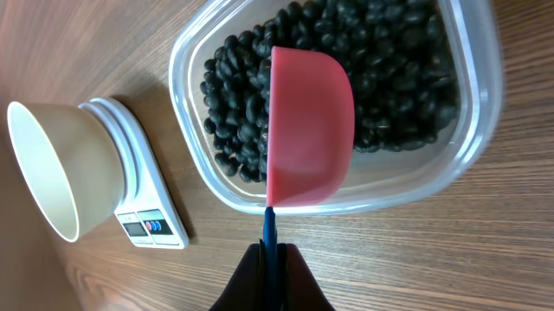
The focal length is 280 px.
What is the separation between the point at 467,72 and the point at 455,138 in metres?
0.022

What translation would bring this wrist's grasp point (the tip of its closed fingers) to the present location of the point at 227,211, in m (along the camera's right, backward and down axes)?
(-0.051, -0.210, 0.026)

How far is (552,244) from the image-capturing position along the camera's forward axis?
0.486 ft

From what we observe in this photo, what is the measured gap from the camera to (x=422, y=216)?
0.183 m

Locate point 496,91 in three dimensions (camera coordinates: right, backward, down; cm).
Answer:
(6.9, -8.7, -2.0)

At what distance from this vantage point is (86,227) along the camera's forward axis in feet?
0.987

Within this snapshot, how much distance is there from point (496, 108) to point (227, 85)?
13.1 centimetres

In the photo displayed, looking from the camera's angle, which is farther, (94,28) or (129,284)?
(129,284)

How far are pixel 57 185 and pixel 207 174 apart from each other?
1.061ft

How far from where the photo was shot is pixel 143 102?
335 millimetres

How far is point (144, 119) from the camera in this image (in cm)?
34.5

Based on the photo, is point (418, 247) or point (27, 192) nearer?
point (418, 247)

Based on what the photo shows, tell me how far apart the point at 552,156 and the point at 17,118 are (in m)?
0.487

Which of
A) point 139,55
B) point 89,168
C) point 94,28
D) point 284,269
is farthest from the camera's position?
point 94,28

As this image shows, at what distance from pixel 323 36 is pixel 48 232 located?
109.8 cm

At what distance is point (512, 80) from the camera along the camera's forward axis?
0.137 metres

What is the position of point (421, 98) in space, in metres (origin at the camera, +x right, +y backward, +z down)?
(0.067, -0.128, -0.026)

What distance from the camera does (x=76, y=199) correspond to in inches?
10.81

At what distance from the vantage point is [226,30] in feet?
0.515

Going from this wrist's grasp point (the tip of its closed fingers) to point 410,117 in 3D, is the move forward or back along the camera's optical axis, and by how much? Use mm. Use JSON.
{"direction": "forward", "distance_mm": 42}

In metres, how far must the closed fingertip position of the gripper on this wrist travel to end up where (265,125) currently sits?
0.086

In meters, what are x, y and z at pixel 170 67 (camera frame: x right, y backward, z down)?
(-0.063, -0.171, -0.053)

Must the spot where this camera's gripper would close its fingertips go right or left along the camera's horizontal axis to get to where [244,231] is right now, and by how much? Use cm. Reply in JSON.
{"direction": "left", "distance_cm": 3.1}

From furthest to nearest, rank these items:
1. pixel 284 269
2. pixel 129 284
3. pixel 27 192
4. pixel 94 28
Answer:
pixel 27 192
pixel 129 284
pixel 94 28
pixel 284 269

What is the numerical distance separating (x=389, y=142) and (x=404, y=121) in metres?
0.013

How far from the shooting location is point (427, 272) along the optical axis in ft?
0.635
